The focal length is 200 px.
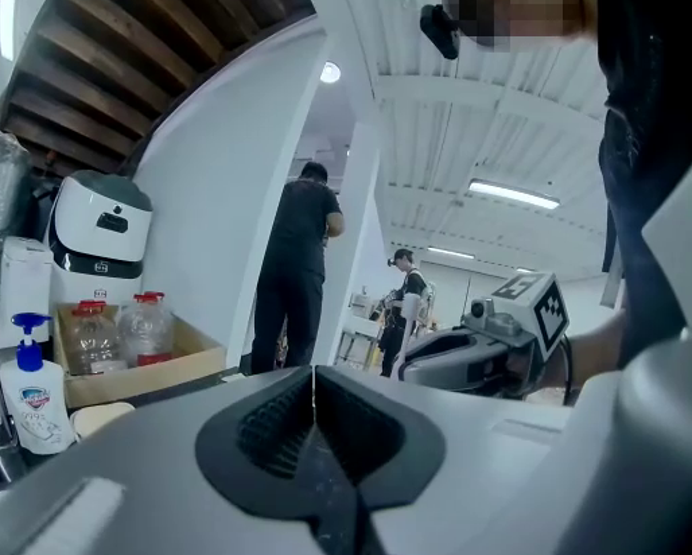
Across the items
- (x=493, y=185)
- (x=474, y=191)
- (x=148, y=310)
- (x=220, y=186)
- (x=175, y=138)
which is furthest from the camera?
(x=474, y=191)

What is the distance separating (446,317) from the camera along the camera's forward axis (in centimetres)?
467.2

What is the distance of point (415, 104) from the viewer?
5.112 feet

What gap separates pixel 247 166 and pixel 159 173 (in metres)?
0.963

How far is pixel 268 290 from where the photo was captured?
3.839 feet

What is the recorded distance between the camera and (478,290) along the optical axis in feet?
15.077

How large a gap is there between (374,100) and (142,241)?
1.974m

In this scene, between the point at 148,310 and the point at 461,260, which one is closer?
the point at 148,310

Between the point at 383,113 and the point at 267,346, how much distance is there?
7.500 ft

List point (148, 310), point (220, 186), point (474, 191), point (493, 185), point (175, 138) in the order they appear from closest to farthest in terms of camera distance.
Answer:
point (148, 310) < point (220, 186) < point (175, 138) < point (493, 185) < point (474, 191)

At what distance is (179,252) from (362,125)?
6.066ft

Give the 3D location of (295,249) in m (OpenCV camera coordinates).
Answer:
(-0.295, -0.163, 1.162)

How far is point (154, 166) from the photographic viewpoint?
1063 millimetres

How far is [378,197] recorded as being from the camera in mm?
3263

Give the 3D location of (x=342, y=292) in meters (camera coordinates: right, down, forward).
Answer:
(-0.024, 0.116, 1.523)

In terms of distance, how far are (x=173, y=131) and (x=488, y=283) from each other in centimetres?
613.2

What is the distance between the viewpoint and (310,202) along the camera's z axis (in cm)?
118.9

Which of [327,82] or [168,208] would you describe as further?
[327,82]

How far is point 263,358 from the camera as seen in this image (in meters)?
1.168

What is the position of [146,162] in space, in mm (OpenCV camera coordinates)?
(-1733, -1027, 1125)

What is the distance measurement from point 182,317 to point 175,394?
708mm

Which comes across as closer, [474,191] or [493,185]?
[493,185]

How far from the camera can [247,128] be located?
836 mm
